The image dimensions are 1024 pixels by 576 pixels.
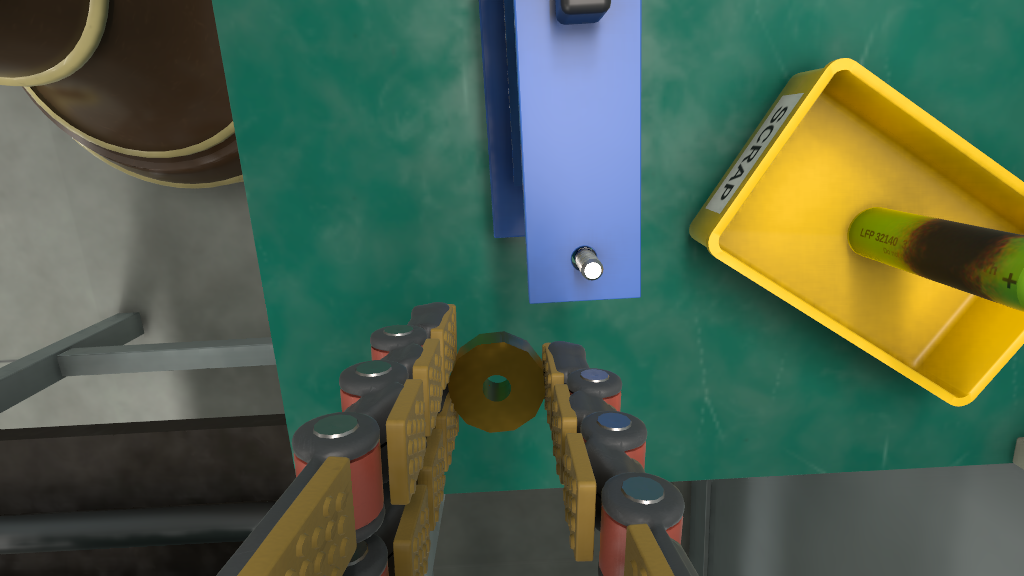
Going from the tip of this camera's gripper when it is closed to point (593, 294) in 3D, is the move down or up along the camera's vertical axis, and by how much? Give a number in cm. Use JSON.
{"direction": "up", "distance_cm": 2.9}

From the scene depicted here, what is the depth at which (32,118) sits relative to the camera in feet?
3.671

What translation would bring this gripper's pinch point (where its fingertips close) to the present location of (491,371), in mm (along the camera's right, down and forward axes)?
(-2, -6, 5)

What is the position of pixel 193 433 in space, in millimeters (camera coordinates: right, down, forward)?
(-381, 174, 682)

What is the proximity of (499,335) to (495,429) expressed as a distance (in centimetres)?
2.9

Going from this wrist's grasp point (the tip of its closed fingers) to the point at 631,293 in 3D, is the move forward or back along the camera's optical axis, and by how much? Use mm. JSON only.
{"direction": "forward", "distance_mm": 57}

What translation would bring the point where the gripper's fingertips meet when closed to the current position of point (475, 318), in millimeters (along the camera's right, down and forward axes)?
(-21, -10, 229)

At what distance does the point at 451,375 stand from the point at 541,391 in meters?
0.028

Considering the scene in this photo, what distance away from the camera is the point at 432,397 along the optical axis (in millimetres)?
137

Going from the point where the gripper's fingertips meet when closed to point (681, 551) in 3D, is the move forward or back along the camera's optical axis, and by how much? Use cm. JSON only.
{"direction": "back", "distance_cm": 7.0}

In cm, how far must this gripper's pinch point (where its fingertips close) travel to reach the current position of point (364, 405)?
6.0

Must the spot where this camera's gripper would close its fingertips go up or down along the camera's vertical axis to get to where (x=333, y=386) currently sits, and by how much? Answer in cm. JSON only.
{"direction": "down", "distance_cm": 3.9}

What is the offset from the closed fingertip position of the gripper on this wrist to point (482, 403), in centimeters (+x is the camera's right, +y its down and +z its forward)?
(-0.5, 0.4, 0.8)

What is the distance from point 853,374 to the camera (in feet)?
1.341

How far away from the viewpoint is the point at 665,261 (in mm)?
386

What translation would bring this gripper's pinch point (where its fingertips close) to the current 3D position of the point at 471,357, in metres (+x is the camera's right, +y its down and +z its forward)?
(-0.008, -0.011, 0.004)

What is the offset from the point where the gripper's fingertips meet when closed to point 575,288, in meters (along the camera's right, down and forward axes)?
(0.029, -0.031, 0.057)

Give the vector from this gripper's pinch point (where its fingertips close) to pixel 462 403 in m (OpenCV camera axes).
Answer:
(-0.011, 0.004, 0.008)

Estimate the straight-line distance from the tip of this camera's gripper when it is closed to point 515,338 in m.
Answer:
0.020

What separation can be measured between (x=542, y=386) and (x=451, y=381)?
0.028m
